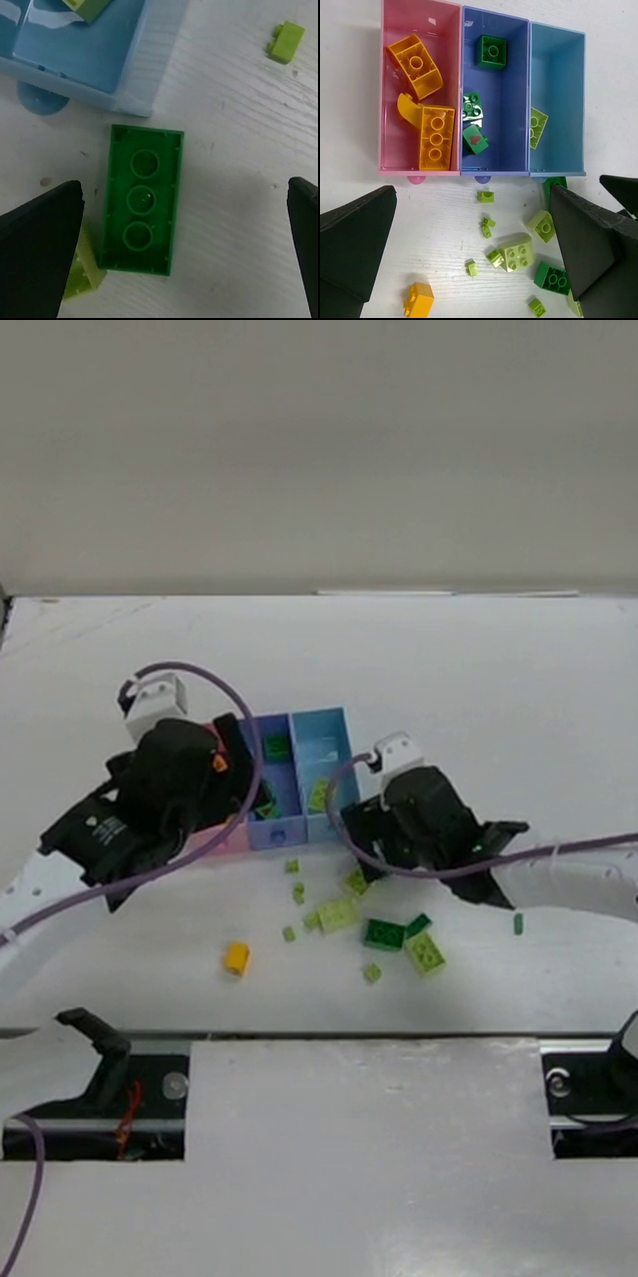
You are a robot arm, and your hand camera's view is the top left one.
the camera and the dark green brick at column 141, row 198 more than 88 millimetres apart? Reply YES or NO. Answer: YES
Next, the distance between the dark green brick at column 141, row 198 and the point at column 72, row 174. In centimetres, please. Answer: around 3.7 centimetres
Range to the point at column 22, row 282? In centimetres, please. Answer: around 10.3 centimetres
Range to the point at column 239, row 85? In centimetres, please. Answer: around 17.4 centimetres
